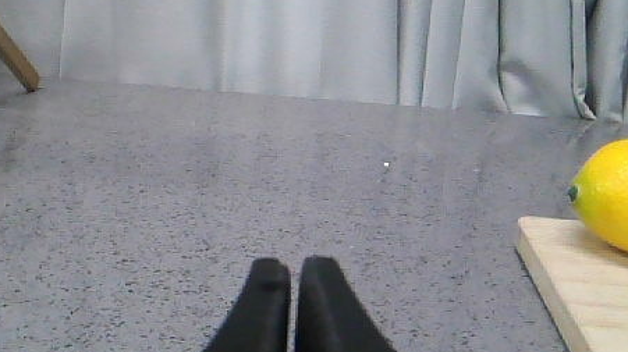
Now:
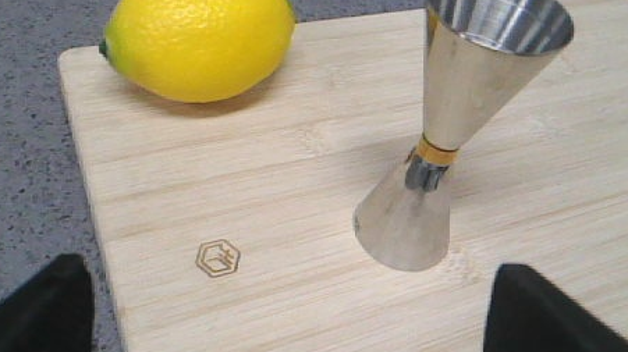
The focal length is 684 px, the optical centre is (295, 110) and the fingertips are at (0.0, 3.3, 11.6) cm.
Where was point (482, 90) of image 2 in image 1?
out of view
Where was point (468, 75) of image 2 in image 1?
out of view
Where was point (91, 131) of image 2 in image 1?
[553, 262]
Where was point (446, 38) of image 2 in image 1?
out of view
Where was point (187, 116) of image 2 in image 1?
out of view
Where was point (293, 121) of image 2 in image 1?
out of view
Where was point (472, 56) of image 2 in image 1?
out of view
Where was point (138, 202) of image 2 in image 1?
[605, 309]
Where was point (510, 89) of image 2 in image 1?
out of view
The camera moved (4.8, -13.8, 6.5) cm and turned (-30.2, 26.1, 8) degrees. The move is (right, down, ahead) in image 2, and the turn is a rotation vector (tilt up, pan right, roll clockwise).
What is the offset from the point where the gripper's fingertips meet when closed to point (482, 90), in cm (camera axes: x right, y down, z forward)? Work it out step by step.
In image 1: out of view, so can't triangulate
Estimated depth: about 21.4 cm
Right of the camera = (x - centre x) * depth / focal length = (482 - 295) * 21.4 / 684 = 5.9 cm
Down from the camera = (y - centre y) * depth / focal length = (90 - 110) * 21.4 / 684 = -0.6 cm
Offset = (right, down, depth) - fingertips = (5.9, -0.6, 21.4) - (0.0, 3.3, 11.6) = (5.9, -3.9, 9.8) cm
Is that point where the fingertips would close? no
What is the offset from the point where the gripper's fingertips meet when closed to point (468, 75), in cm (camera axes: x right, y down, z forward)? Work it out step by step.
In image 1: out of view, so can't triangulate
Estimated depth: about 21.1 cm
Right of the camera = (x - centre x) * depth / focal length = (468 - 295) * 21.1 / 684 = 5.3 cm
Down from the camera = (y - centre y) * depth / focal length = (75 - 110) * 21.1 / 684 = -1.1 cm
Offset = (right, down, depth) - fingertips = (5.3, -1.1, 21.1) - (0.0, 3.3, 11.6) = (5.3, -4.4, 9.5) cm
Is that point where the fingertips would close? no
